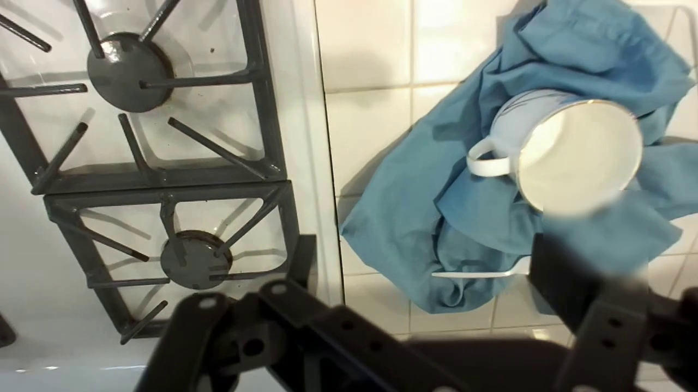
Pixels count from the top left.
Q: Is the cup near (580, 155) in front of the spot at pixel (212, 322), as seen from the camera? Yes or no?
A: no
